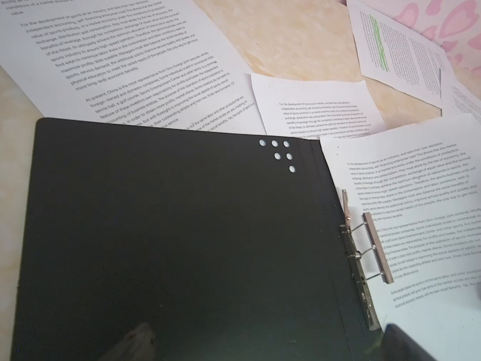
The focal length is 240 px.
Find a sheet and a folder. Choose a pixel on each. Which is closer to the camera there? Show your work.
Sheet: at (308, 109), depth ≈ 31.1 cm
Folder: at (189, 235), depth ≈ 19.7 cm
Depths: 19.7 < 31.1
Closer to the camera: folder
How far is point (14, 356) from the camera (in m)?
0.137
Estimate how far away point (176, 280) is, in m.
0.182
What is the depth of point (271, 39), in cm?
33.4
